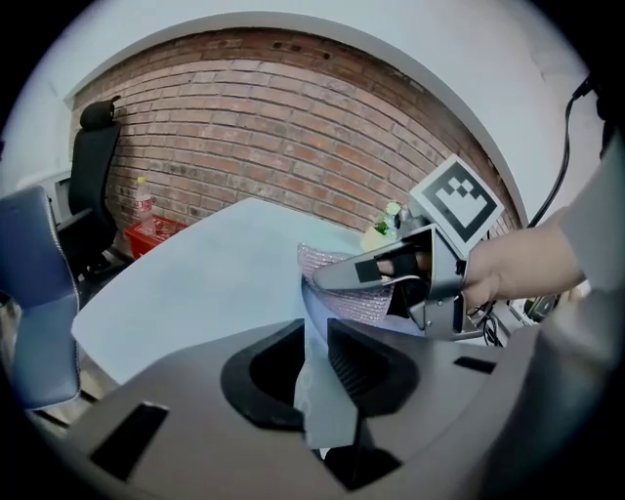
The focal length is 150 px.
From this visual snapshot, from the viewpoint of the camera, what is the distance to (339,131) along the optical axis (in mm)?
436

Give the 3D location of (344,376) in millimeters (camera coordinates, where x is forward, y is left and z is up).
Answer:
(79, -21, -85)

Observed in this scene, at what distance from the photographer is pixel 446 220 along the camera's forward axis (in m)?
0.084

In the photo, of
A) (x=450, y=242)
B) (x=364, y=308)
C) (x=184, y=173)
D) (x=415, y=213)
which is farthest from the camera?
(x=184, y=173)

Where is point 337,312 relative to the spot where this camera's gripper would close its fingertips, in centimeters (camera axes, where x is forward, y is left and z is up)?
(5.5, -2.0, -2.1)

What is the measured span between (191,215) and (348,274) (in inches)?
29.36

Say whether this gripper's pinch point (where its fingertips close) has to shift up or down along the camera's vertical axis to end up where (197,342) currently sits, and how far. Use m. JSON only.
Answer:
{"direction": "down", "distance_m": 0.034}

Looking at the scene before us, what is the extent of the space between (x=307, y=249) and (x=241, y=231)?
19.3 centimetres

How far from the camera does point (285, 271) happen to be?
23.8cm

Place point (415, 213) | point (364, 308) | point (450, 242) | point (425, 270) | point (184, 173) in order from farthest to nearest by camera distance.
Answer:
point (184, 173), point (364, 308), point (415, 213), point (425, 270), point (450, 242)

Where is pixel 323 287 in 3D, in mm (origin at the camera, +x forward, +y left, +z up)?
(151, -11, -41)

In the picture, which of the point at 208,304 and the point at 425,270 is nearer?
the point at 425,270

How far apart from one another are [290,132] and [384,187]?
41.2 cm

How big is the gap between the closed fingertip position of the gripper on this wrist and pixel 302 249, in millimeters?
85

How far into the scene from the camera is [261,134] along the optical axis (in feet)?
1.418

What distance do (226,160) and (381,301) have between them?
0.650 m

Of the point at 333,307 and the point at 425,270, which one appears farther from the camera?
the point at 333,307

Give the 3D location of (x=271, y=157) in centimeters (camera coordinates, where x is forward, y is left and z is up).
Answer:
(47.5, 15.0, 33.1)

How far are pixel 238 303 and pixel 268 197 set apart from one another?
0.474 m

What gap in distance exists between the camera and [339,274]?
0.138 m

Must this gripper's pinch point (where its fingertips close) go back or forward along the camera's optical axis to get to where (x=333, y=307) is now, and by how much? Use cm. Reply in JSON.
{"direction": "forward", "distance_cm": 5.5}

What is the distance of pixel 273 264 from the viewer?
24.4cm

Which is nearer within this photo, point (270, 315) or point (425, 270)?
point (425, 270)

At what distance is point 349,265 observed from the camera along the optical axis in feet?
0.432

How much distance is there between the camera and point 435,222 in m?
0.090

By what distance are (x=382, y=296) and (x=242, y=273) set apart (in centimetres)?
18.4

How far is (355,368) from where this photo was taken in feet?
0.224
